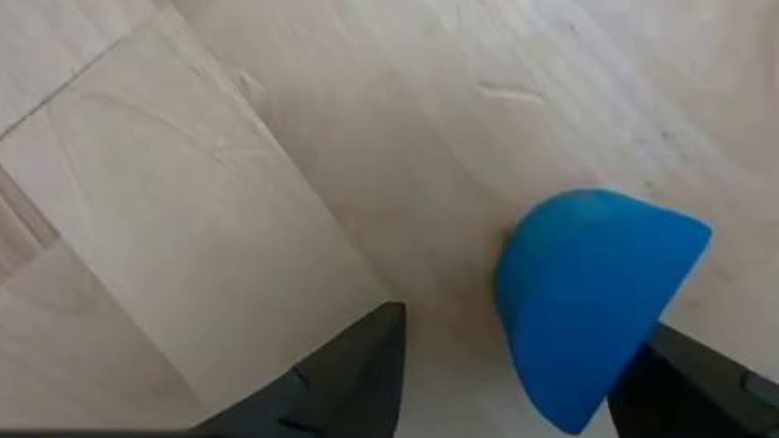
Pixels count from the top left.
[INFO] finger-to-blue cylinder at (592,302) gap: 3.0 centimetres
